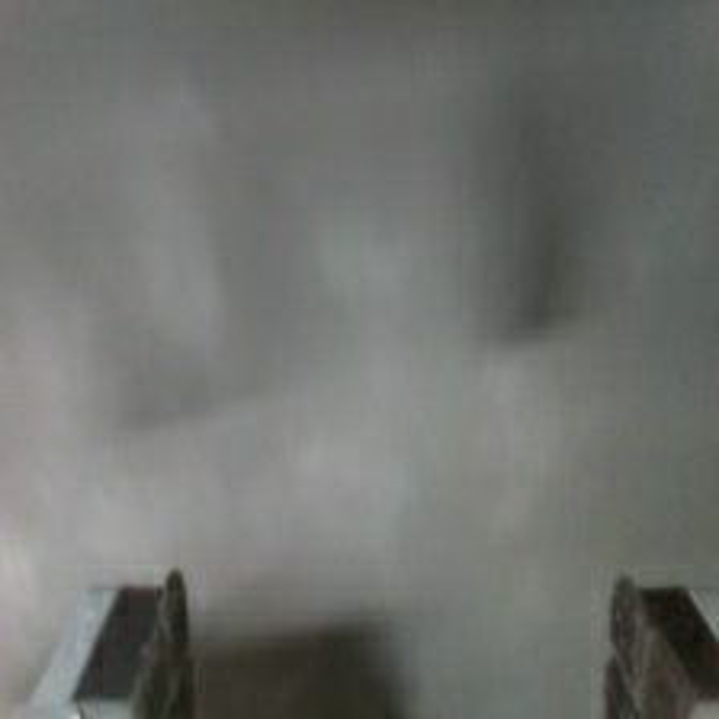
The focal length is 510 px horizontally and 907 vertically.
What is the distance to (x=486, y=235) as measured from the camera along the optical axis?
9.2 cm

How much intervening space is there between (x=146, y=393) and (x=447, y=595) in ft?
0.23

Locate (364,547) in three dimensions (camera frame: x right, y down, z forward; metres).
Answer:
(0.000, 0.024, 0.109)

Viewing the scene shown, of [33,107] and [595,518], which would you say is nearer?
[33,107]

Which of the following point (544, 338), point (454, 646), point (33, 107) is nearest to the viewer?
point (33, 107)

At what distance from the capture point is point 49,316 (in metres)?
0.09

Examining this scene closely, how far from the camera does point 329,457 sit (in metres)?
0.10

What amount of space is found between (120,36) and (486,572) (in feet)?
0.31

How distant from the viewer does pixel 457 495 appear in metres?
0.11

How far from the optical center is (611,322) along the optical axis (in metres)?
0.10

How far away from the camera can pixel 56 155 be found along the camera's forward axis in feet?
0.26

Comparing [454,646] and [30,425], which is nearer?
[30,425]

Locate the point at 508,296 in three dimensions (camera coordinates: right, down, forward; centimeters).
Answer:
(2.7, -0.6, 9.6)

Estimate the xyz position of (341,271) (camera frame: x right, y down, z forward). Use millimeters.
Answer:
(-4, -8, 91)

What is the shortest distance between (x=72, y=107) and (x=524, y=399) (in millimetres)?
85

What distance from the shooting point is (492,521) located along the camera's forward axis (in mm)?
111

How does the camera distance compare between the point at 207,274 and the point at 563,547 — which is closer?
the point at 207,274

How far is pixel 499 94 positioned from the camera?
85 mm

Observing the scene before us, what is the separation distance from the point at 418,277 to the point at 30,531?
0.262 ft

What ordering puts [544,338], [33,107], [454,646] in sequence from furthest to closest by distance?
[454,646], [544,338], [33,107]

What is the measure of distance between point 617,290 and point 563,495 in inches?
1.12

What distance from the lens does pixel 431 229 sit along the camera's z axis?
0.296 feet

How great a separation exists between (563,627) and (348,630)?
0.173 ft
